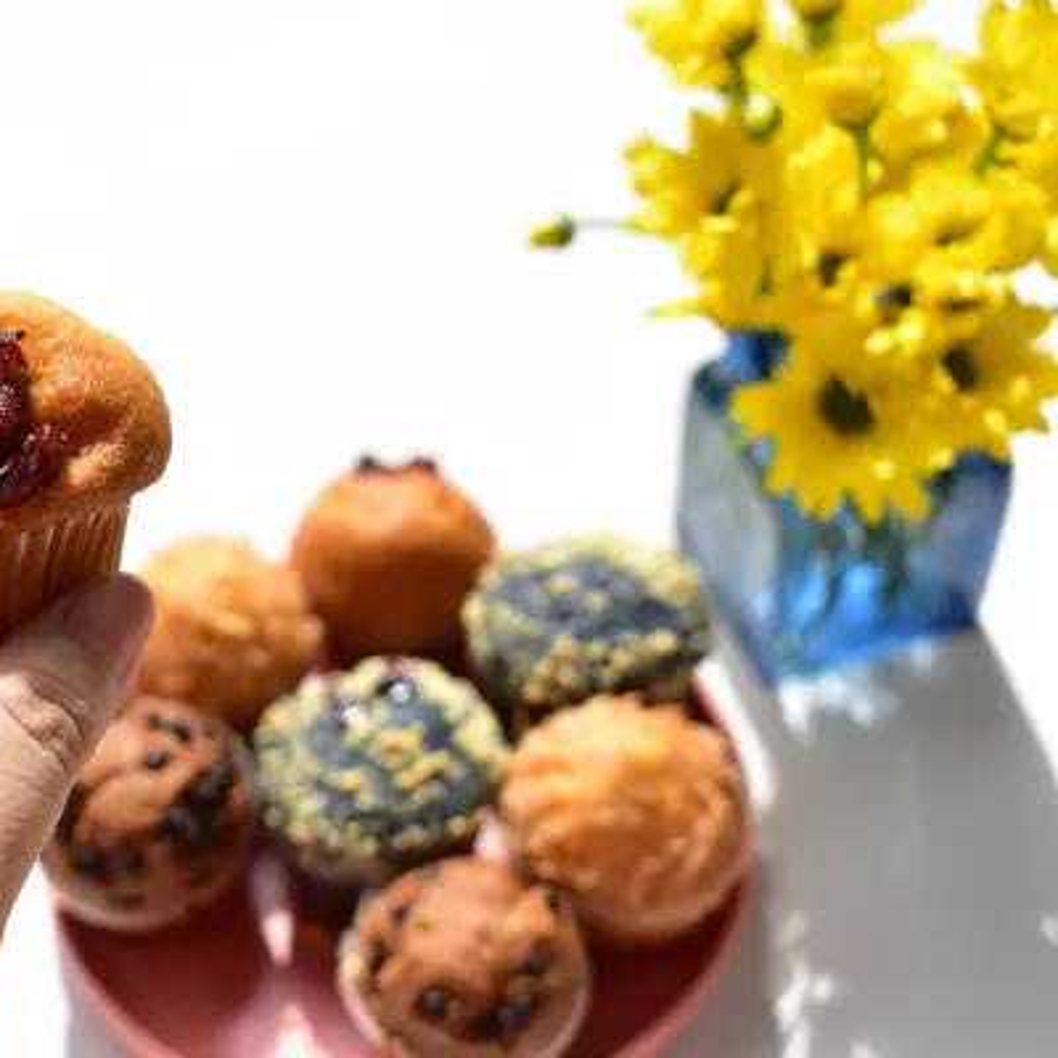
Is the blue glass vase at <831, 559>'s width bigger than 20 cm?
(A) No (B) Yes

A

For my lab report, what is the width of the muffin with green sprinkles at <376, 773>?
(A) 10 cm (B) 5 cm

B

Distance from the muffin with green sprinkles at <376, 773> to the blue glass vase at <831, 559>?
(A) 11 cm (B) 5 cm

A

